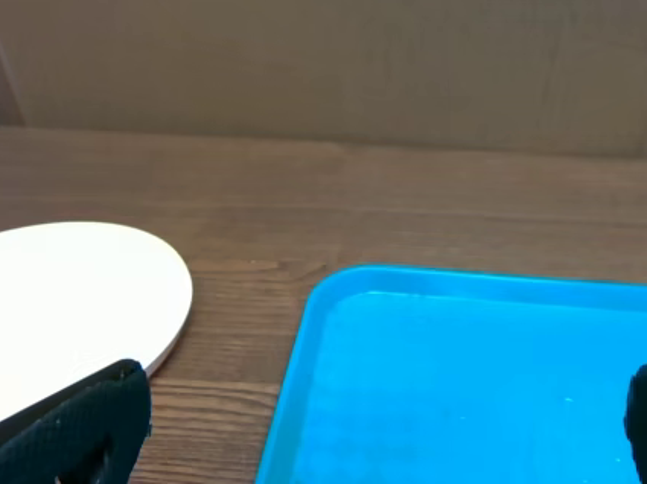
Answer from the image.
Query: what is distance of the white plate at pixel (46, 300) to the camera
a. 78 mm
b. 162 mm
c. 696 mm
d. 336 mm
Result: d
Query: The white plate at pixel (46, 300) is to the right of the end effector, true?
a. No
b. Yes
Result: a
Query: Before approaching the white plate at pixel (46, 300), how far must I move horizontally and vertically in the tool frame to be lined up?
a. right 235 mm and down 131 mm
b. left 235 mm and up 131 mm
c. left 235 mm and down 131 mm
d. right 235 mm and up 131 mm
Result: c
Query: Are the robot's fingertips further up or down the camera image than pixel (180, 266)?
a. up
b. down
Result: b
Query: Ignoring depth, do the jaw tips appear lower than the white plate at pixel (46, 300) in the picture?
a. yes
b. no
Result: a
